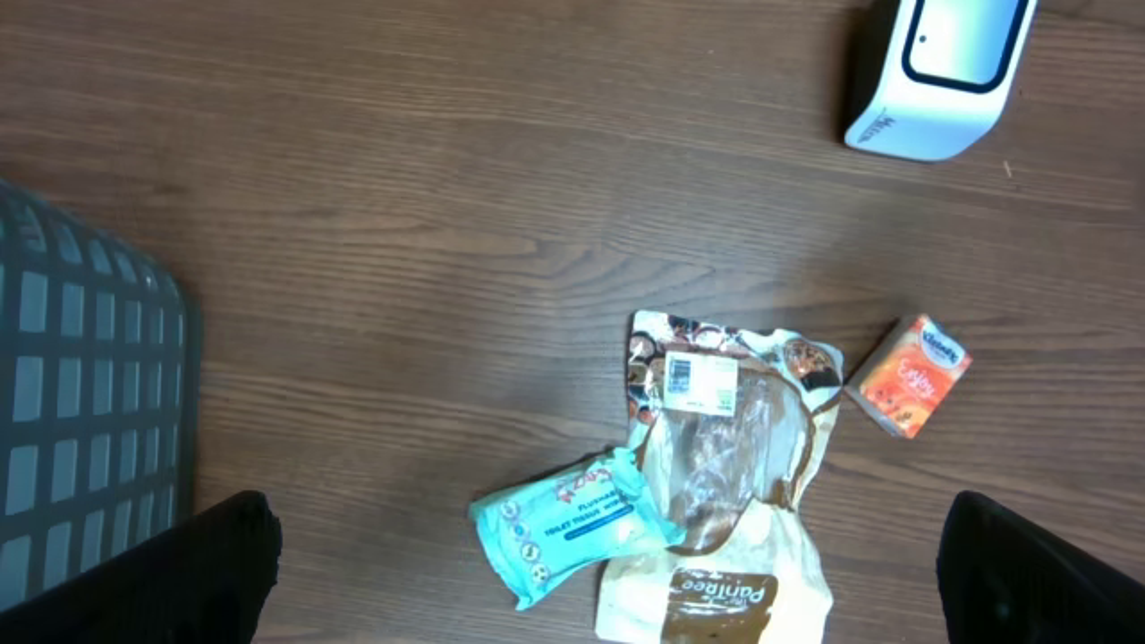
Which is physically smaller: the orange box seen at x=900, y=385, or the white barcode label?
the white barcode label

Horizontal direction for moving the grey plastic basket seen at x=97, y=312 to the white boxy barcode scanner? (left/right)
right

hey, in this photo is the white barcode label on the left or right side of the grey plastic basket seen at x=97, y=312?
right

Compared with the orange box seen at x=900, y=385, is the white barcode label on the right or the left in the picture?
left

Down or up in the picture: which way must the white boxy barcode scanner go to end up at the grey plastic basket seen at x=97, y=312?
down

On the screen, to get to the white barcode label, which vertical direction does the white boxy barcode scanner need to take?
down

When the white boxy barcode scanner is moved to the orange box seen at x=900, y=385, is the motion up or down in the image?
down

